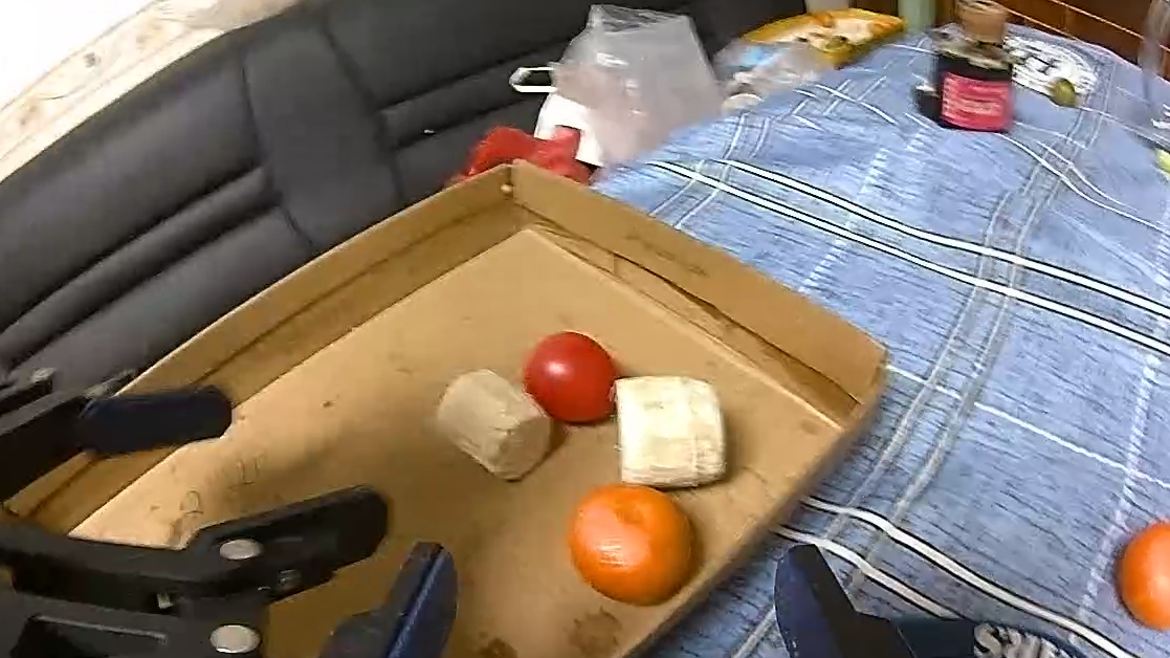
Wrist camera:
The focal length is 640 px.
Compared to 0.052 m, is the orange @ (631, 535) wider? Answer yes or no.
no
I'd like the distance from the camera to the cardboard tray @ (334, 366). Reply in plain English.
Along the camera's viewing axis, the cardboard tray @ (334, 366) is 25.8 cm out.
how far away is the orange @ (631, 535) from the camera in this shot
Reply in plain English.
The depth of the orange @ (631, 535) is 16.5 cm.
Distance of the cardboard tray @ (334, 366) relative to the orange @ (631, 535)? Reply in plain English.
The distance of the orange @ (631, 535) from the cardboard tray @ (334, 366) is about 16.2 cm.
